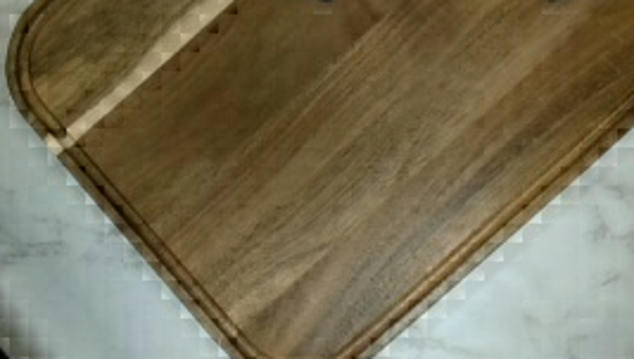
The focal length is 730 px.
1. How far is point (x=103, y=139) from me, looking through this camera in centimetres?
approx. 46.3 centimetres
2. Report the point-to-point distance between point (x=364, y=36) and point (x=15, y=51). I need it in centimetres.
approx. 22.8 centimetres
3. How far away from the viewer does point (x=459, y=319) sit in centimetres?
approx. 45.4 centimetres
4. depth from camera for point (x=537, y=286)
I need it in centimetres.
approx. 45.2 centimetres
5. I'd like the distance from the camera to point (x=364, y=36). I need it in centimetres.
approx. 45.6 centimetres
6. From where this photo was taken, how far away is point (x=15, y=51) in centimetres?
approx. 47.6 centimetres
